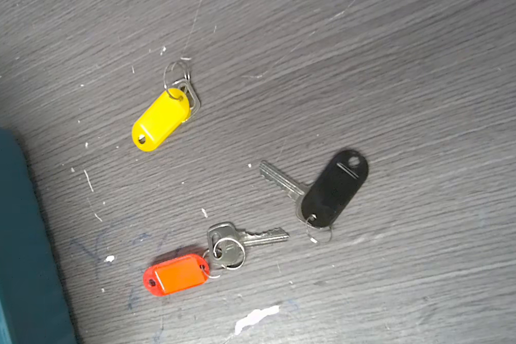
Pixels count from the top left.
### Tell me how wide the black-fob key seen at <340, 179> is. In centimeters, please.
About 2.3 centimeters, judging by the image.

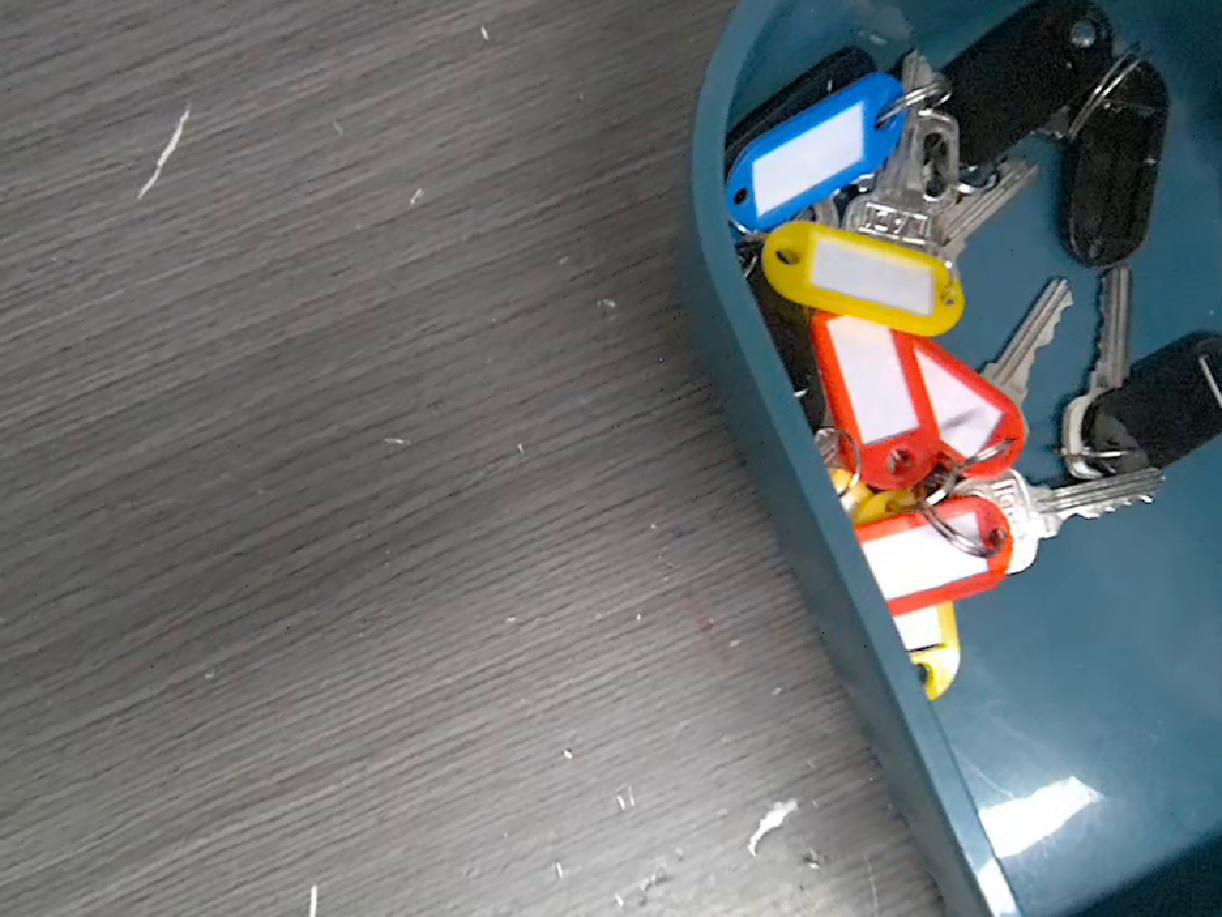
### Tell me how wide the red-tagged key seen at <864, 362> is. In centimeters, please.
About 2.3 centimeters, judging by the image.

